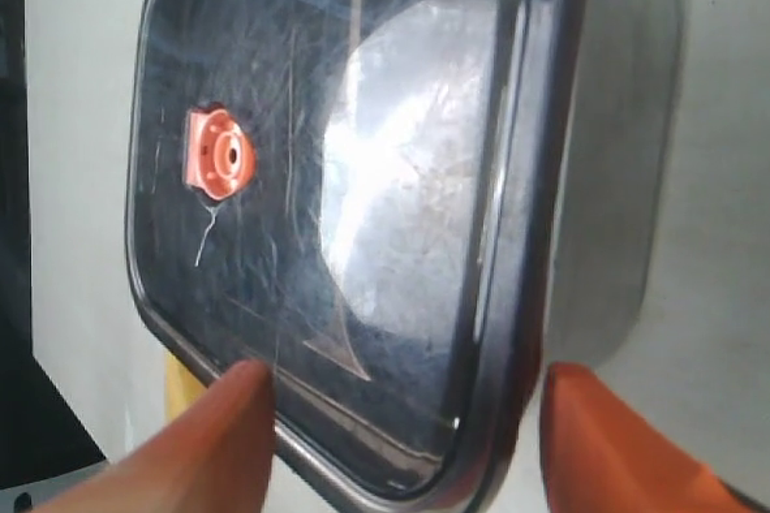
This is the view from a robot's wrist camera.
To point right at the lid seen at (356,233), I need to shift 0.013 m to the left and 0.019 m up.
